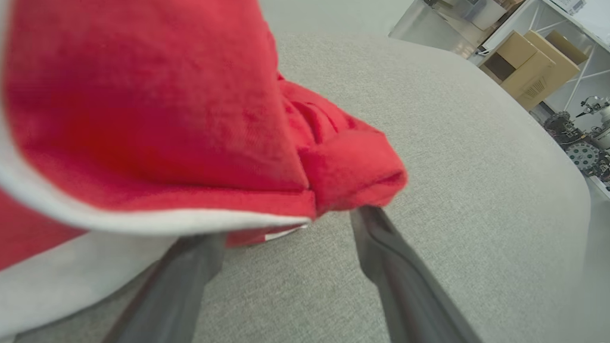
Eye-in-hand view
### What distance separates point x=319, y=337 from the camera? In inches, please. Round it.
Around 6 inches.

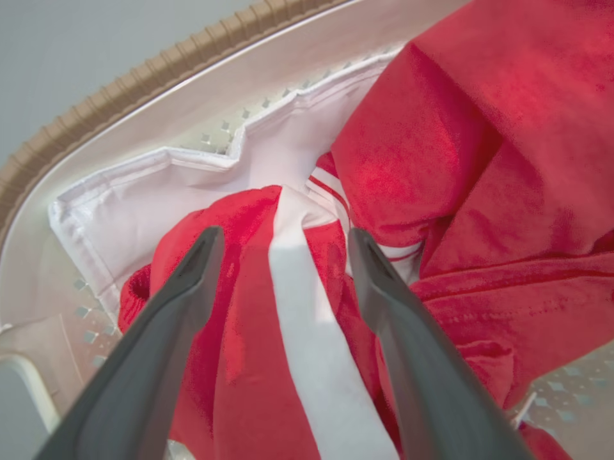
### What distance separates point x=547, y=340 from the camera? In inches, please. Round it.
Around 6 inches.

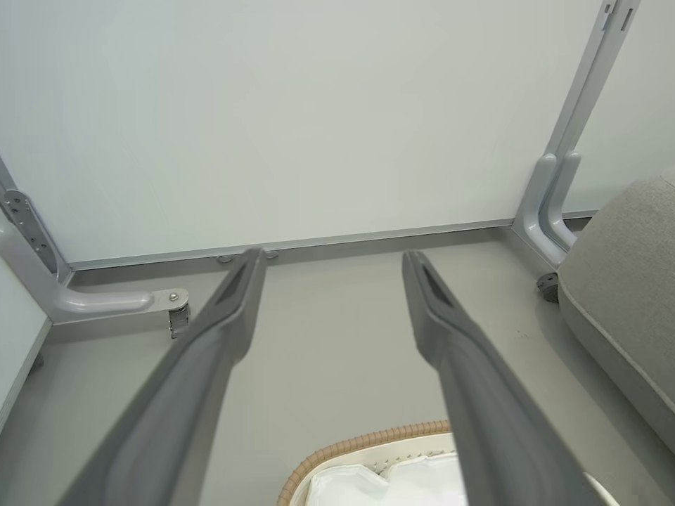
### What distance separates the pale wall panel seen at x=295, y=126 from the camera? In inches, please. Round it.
Around 22 inches.

